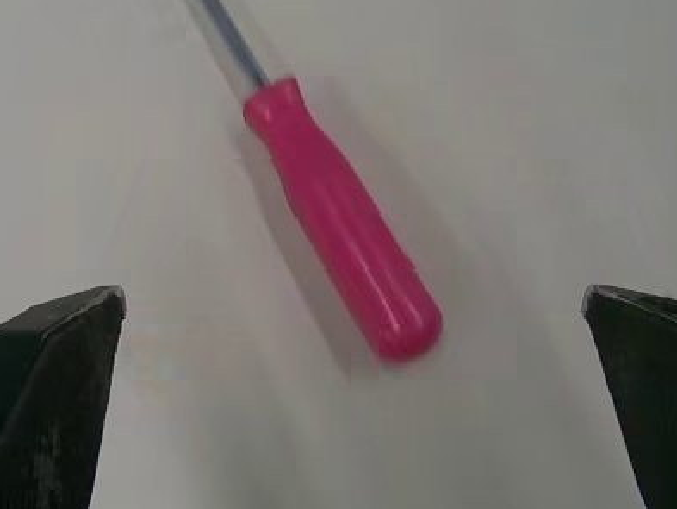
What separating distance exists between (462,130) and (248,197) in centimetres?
6.7

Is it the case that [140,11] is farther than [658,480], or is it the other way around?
[140,11]

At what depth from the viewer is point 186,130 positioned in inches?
7.79

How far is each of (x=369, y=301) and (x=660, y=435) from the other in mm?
96

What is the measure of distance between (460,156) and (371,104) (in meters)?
0.03

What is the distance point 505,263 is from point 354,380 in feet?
0.18

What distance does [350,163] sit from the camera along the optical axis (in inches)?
7.42

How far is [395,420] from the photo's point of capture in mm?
183

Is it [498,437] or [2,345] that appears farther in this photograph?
[498,437]

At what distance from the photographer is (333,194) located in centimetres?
17.9

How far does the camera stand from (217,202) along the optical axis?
19.3cm

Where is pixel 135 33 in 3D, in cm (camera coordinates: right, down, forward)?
(-6.3, -6.8, 20.4)

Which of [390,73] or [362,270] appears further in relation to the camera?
[390,73]

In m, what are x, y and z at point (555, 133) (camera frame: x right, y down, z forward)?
(0.065, -0.036, 0.207)

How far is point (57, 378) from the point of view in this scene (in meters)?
0.07

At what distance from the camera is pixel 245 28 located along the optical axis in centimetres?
20.7

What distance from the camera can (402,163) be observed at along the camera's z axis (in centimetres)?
20.1

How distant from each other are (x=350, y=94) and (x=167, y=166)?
5.9 cm

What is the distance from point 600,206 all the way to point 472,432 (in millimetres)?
76

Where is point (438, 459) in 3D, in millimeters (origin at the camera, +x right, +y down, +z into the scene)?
(26, 54, 180)

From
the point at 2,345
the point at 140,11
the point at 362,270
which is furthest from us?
the point at 140,11

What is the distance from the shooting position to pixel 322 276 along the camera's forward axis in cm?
19.0

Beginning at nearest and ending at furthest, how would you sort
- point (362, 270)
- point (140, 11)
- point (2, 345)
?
point (2, 345)
point (362, 270)
point (140, 11)
